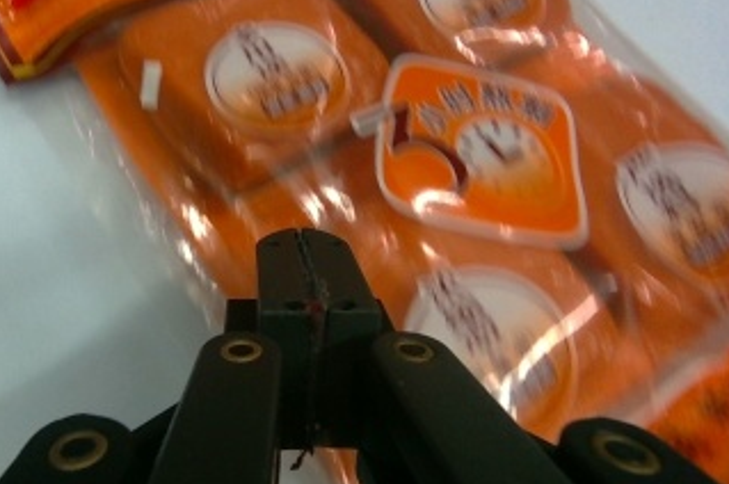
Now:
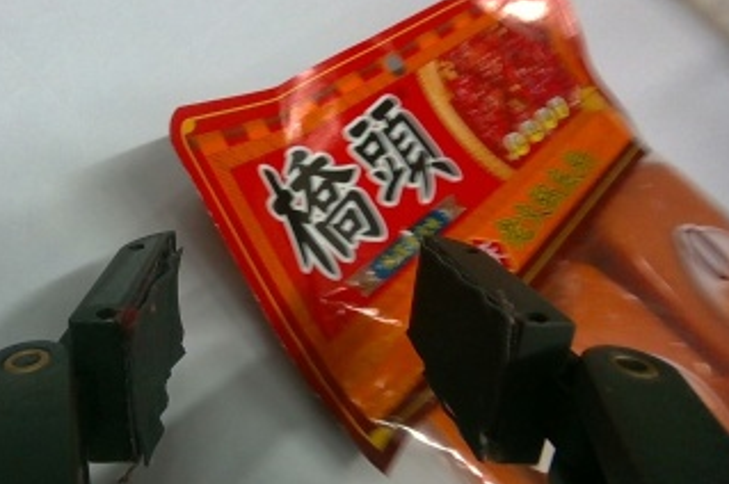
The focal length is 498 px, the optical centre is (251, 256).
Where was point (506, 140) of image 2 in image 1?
out of view
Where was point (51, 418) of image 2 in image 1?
on the gripper
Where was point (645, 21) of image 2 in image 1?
out of view
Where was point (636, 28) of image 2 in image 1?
out of view
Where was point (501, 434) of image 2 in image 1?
on the gripper
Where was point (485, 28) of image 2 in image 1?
out of view
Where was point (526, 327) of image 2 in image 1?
on the gripper
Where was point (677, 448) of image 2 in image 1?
on the gripper
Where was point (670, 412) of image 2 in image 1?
on the gripper
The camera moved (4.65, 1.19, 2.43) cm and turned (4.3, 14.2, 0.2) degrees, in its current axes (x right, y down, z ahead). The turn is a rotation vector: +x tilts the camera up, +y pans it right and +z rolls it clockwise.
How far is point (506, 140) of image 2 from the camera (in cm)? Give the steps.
In image 1: out of view, so can't triangulate
Estimated depth ~ 16.0 cm
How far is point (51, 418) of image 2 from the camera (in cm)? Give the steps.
In image 1: it moves with the camera, so can't triangulate
Estimated depth ~ 5.6 cm
